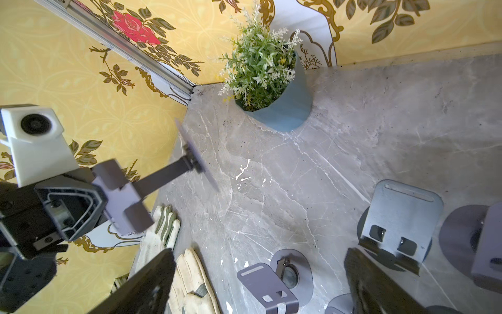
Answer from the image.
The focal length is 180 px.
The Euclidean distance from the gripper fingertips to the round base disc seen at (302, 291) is 27 cm.
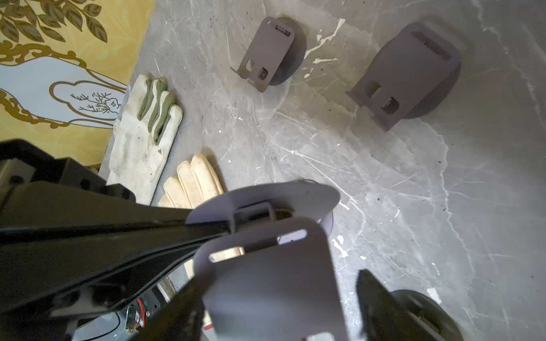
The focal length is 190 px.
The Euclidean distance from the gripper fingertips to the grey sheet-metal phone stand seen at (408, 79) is 21 cm.
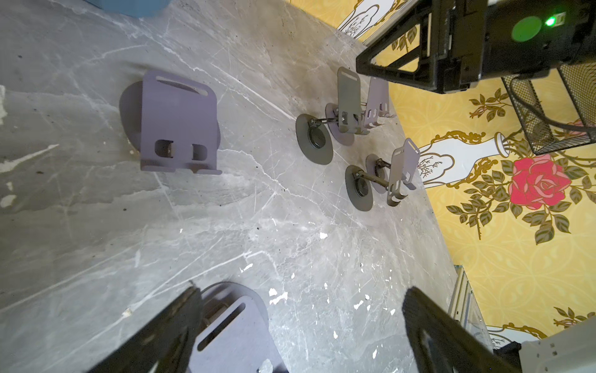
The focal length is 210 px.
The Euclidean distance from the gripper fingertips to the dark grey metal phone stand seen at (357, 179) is 31 cm.
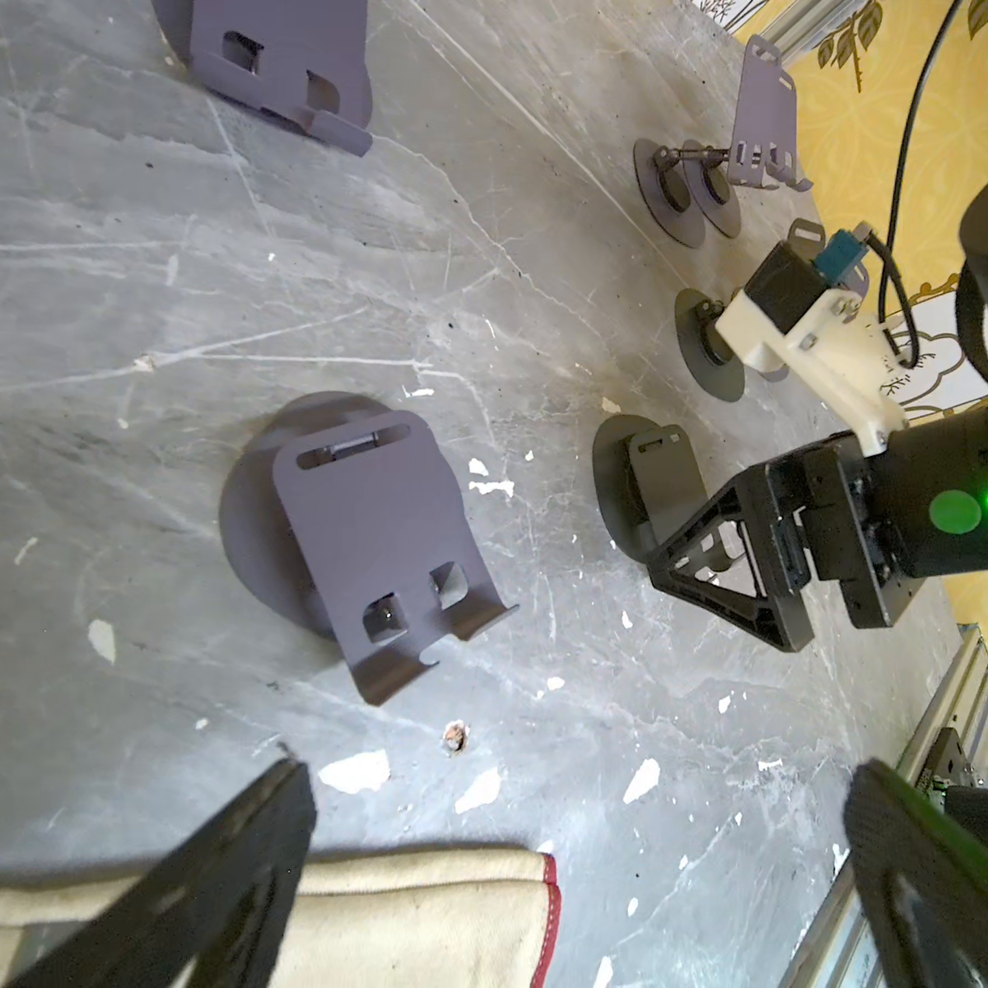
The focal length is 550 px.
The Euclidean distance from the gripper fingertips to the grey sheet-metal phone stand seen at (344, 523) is 12 cm.
